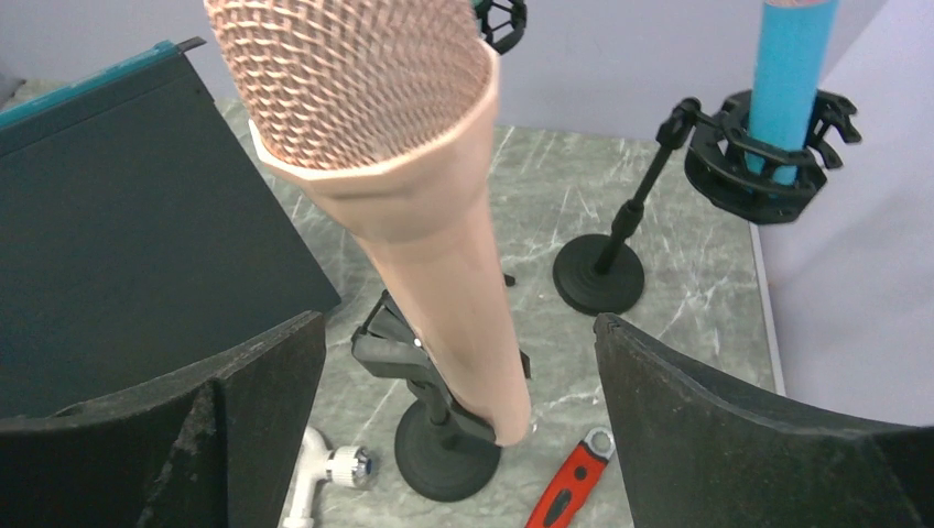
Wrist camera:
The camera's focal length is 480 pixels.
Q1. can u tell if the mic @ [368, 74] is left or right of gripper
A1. Left.

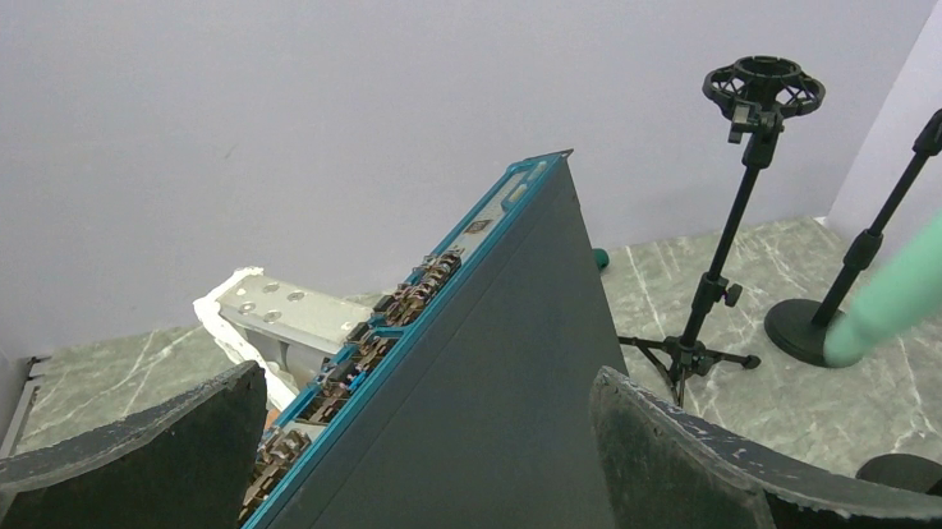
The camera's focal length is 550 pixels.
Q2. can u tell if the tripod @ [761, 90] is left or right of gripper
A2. Right.

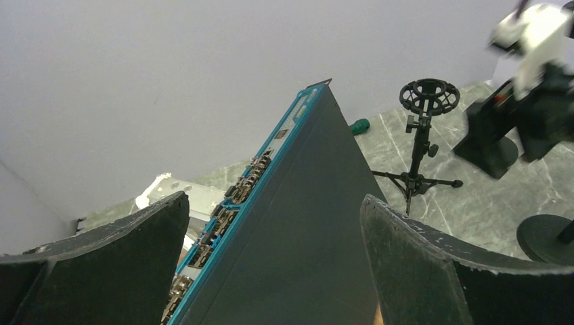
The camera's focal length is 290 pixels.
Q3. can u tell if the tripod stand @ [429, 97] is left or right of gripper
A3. Right.

